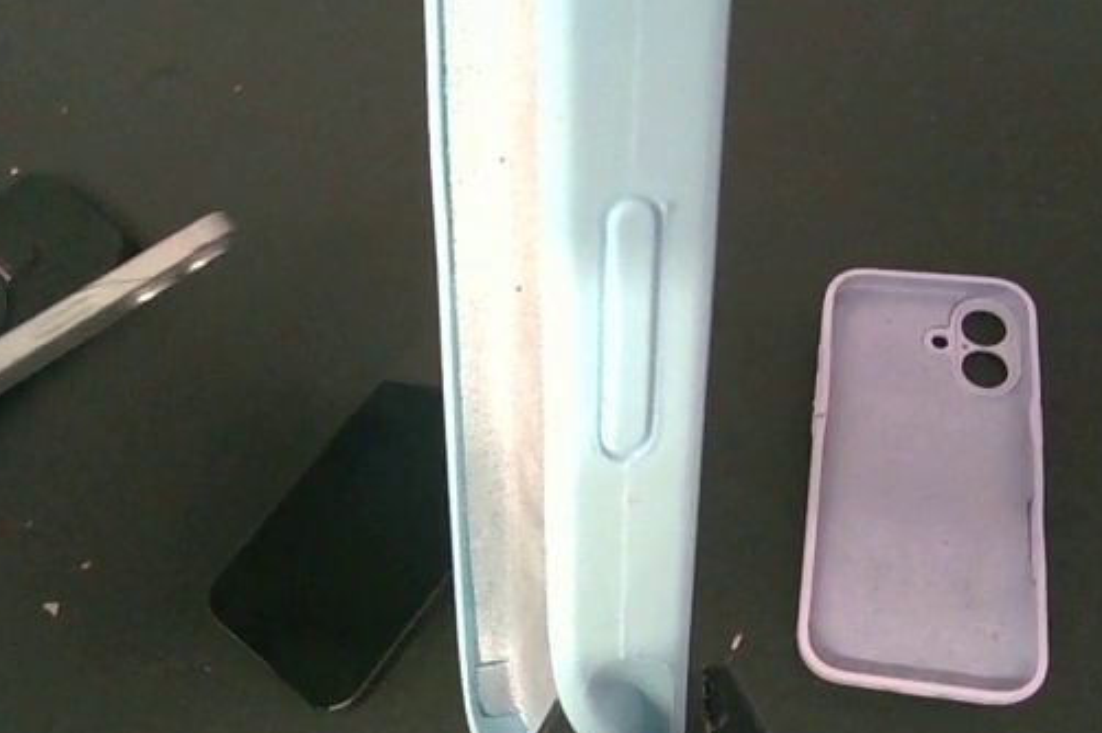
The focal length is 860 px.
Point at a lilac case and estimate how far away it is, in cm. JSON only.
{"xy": [923, 602], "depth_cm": 27.9}
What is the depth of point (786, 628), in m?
0.28
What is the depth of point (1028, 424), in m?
0.30
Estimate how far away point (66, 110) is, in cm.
40.7
